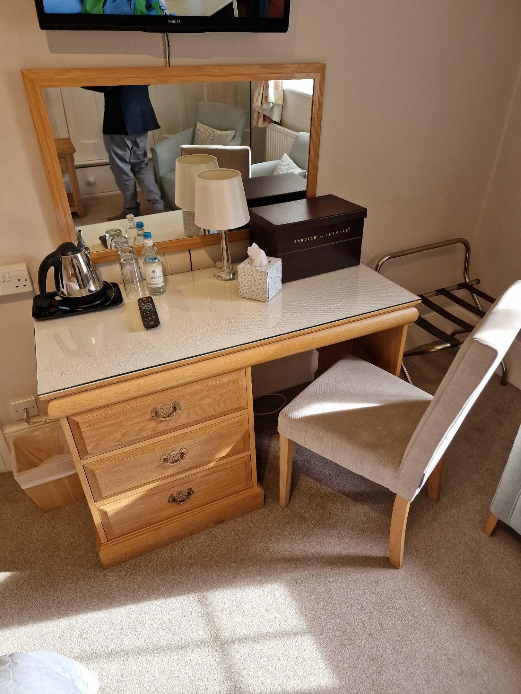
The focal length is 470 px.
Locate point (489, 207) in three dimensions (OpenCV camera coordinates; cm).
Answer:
(107, -65, 220)

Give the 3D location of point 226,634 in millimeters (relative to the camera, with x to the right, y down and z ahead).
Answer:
(-99, 837, 1373)

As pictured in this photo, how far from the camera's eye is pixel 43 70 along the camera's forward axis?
1211mm

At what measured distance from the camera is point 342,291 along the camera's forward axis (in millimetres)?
1560

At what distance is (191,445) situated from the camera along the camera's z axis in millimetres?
1436

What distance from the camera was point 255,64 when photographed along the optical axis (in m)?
1.44

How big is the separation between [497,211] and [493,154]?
0.25m

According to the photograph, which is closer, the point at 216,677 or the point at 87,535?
the point at 216,677

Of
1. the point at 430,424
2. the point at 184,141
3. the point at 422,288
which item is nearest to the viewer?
the point at 430,424

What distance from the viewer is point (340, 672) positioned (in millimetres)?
1280

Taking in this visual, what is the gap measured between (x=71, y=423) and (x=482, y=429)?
1.66 meters

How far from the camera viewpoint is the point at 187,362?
1.25 metres

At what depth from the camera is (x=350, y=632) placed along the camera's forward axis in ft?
4.48

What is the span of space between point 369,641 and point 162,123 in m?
1.62

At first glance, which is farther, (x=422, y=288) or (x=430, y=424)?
(x=422, y=288)

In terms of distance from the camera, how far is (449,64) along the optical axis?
1.77 m

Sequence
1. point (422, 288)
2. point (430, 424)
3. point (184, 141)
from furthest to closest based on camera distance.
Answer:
point (422, 288), point (184, 141), point (430, 424)

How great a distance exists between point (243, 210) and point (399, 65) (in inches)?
32.6

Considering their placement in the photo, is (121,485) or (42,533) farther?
(42,533)

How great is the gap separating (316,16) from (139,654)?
6.41 feet

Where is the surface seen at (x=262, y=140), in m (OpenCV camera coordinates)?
(0.01, -0.69, 1.58)

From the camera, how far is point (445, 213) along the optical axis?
2.15 meters

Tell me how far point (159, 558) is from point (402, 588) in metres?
0.78
